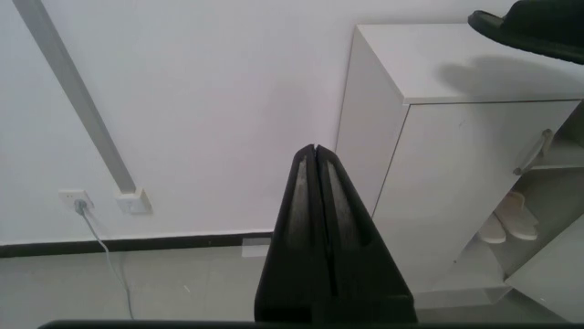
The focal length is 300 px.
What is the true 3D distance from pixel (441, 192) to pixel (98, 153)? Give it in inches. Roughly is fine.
33 in.
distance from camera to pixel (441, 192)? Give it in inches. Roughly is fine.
21 in.
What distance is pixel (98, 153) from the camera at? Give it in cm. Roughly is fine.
79 cm.
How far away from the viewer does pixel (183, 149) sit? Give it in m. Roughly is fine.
0.80 m.
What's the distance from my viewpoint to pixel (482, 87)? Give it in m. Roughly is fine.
0.41 m.
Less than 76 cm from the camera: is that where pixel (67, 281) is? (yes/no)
No.
